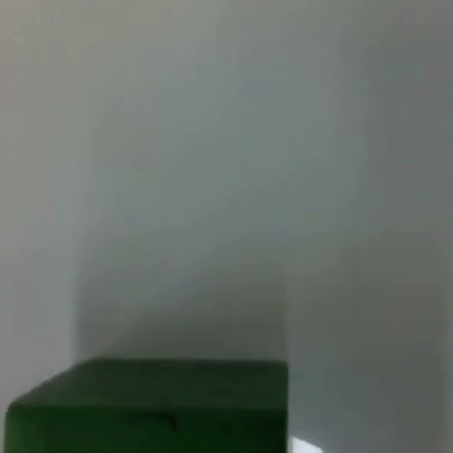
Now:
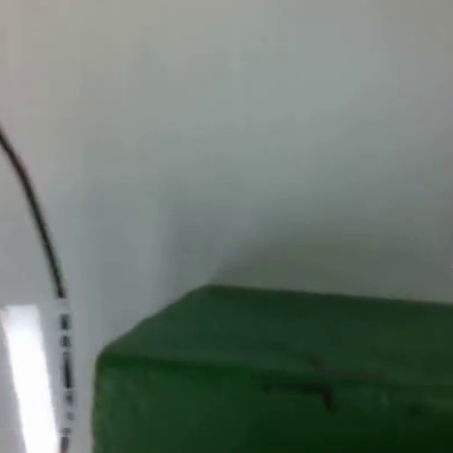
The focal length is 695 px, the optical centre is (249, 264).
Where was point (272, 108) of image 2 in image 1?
[14, 220]
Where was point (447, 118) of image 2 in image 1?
[134, 246]
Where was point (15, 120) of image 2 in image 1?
out of view
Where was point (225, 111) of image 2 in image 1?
out of view
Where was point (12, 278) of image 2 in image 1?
out of view
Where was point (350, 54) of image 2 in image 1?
[73, 191]
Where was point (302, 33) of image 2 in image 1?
[41, 171]
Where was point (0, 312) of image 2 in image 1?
out of view
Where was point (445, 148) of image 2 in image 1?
[131, 266]
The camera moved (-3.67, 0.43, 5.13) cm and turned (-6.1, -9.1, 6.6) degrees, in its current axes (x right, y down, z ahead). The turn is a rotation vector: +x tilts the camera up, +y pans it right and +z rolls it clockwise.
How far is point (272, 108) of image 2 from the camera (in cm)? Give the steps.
In image 1: (14, 220)
Lens distortion: small
With the camera's turn undone = (14, 220) rotated by (6.1, 9.1, -6.6) degrees = (122, 169)
Parallax in x = 122 - 272 = -150 px
Pixels from centre = 122 - 249 = -127 px
Depth = (focal length * move right - pixels from centre * move ahead) / parallax = (695 * (-3.67) - (-127) * 5.13) / (-150) = (-2550.65 - (-651.51)) / (-150) = -1899.14 / (-150) = 12.7 cm
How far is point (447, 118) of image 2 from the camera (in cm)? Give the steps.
In image 1: (134, 246)
Lens distortion: small
With the camera's turn undone = (134, 246) rotated by (6.1, 9.1, -6.6) degrees = (239, 179)
Parallax in x = 239 - 447 = -208 px
Pixels from centre = 239 - 249 = -10 px
Depth = (focal length * move right - pixels from centre * move ahead) / parallax = (695 * (-3.67) - (-10) * 5.13) / (-208) = (-2550.65 - (-51.3)) / (-208) = -2499.35 / (-208) = 12.0 cm
